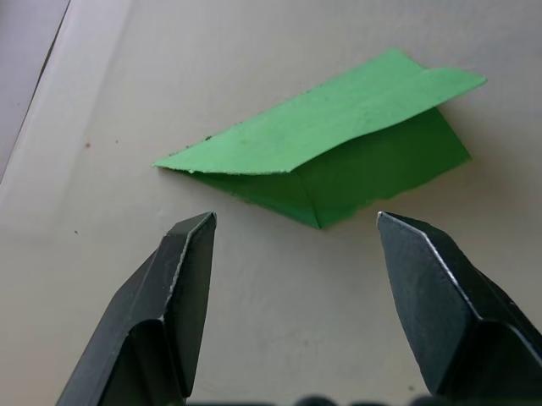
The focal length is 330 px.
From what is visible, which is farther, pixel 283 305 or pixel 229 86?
pixel 229 86

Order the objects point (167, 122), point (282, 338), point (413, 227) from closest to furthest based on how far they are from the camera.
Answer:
point (413, 227) → point (282, 338) → point (167, 122)

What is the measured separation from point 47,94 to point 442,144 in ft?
0.740

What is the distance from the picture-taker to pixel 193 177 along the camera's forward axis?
18.0cm

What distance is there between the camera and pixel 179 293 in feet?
0.207

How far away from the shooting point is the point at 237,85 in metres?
0.190

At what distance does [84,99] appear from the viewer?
0.631 feet

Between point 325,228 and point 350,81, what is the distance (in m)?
0.081

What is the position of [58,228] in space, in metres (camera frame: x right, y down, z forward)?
(-0.110, 0.014, 0.170)

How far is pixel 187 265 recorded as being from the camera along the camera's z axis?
0.223 feet

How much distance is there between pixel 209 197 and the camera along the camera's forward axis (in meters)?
0.175

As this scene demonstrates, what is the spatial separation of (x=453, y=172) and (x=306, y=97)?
0.082 meters

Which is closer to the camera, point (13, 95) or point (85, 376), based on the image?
point (85, 376)

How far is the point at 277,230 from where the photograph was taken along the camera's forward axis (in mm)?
163

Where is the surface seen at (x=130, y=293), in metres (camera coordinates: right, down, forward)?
(-0.027, 0.017, 0.063)

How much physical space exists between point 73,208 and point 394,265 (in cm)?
16.2

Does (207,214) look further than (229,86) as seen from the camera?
No

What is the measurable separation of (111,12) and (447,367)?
251 mm

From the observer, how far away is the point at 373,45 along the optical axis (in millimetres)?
180

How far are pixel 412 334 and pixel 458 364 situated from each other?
1.5cm

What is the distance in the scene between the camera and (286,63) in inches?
7.41

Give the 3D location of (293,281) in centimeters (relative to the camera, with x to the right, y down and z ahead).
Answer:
(1.0, 3.7, 15.4)

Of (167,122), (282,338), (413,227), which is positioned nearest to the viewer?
(413,227)
